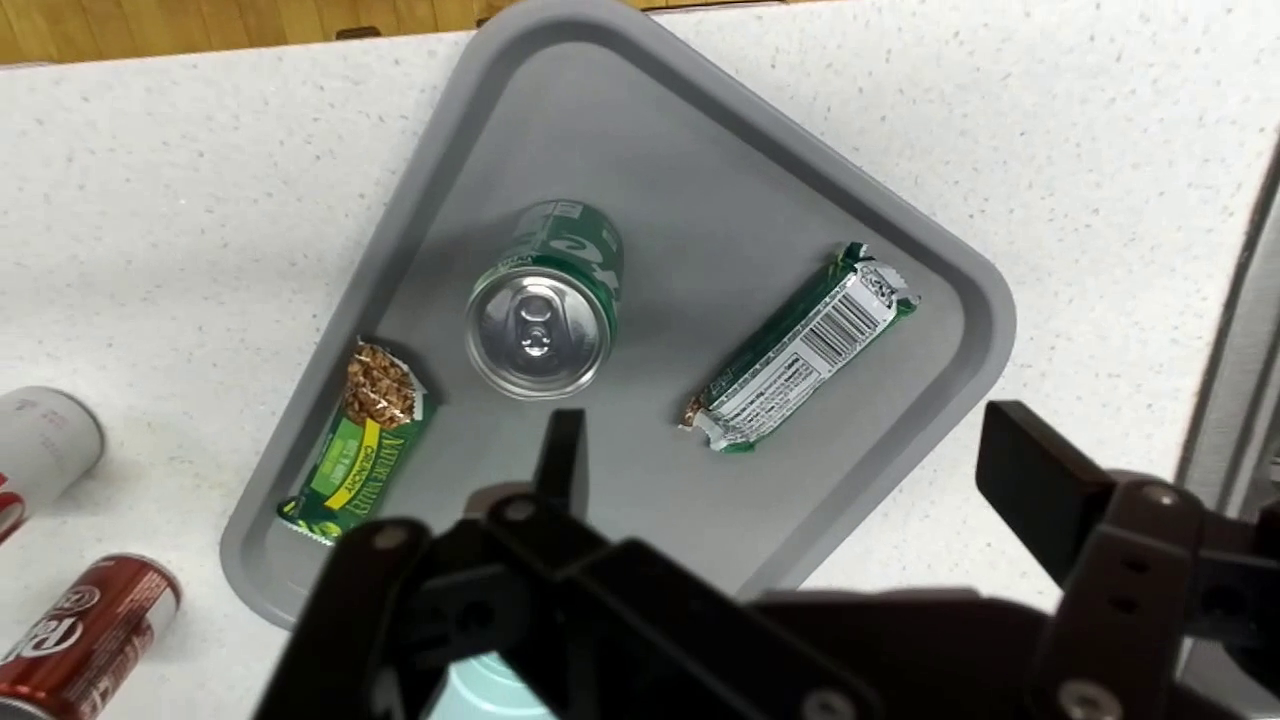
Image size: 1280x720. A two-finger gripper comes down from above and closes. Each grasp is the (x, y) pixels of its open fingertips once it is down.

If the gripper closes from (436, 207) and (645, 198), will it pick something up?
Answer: No

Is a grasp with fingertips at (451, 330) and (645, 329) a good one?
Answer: Yes

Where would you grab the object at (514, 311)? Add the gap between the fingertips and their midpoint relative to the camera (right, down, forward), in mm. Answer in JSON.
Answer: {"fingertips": [[455, 273], [636, 331]], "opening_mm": 76, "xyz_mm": [-40, -20, 294]}

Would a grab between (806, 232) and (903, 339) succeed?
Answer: No

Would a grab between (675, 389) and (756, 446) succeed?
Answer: No

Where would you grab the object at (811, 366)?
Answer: [[728, 307], [832, 400]]

